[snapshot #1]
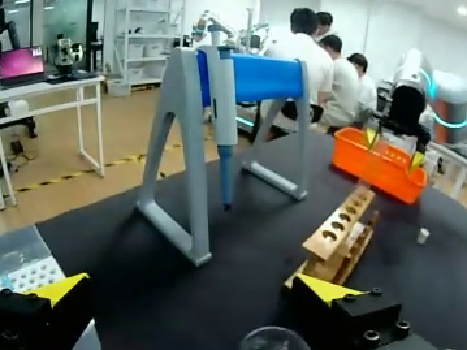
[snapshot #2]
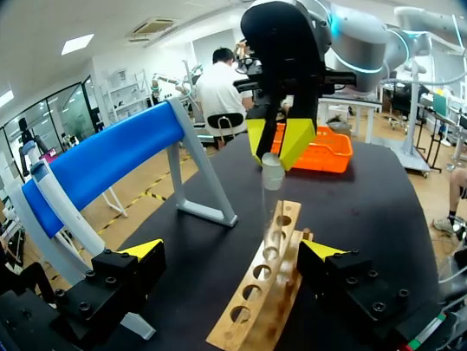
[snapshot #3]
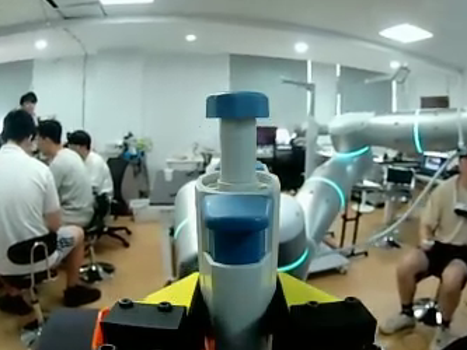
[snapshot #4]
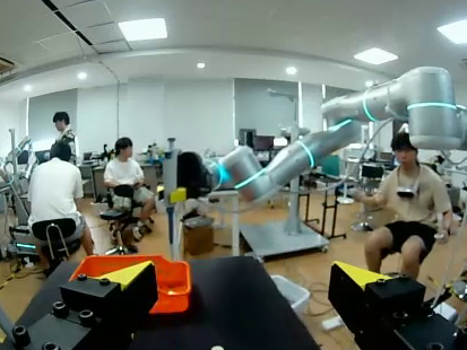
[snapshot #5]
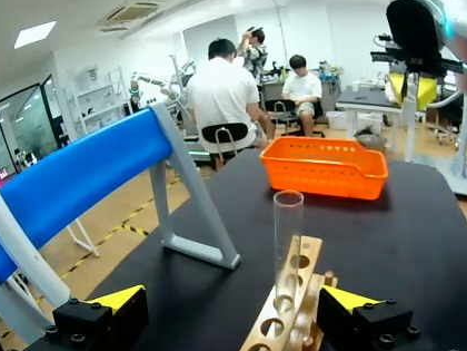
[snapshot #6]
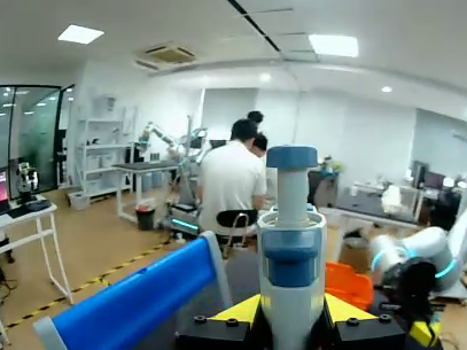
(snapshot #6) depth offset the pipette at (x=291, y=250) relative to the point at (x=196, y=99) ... -6.394 m
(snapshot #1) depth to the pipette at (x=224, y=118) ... 0.318 m
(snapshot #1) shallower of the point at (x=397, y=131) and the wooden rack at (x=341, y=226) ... the wooden rack at (x=341, y=226)
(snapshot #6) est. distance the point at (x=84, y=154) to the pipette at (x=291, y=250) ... 4.528 m
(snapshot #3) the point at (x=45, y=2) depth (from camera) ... 2.357 m
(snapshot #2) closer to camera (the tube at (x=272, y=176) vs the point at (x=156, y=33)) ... the tube at (x=272, y=176)
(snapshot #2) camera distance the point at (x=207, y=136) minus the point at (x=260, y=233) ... 2.359 m
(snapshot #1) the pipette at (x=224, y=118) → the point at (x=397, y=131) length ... 0.394 m
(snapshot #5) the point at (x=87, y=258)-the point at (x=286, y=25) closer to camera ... the point at (x=87, y=258)
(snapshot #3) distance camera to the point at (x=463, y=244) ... 1.325 m
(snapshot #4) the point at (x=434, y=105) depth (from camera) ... 0.338 m
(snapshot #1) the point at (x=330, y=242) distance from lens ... 0.325 m
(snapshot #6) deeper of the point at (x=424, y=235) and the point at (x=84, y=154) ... the point at (x=84, y=154)
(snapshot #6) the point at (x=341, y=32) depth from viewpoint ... 2.328 m
